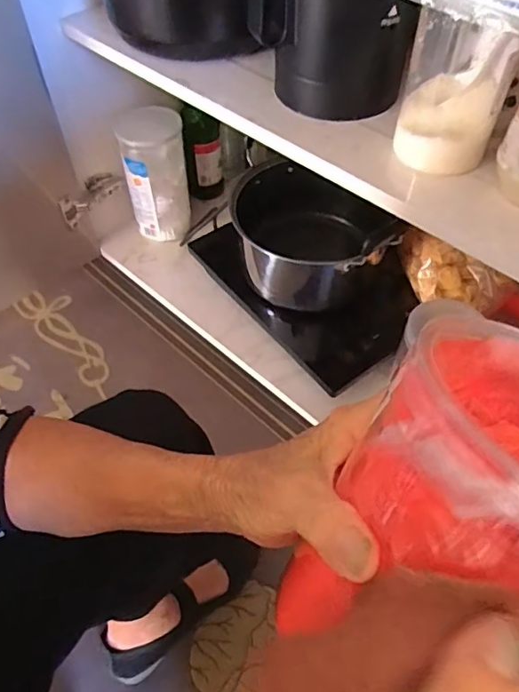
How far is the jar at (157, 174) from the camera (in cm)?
89.6
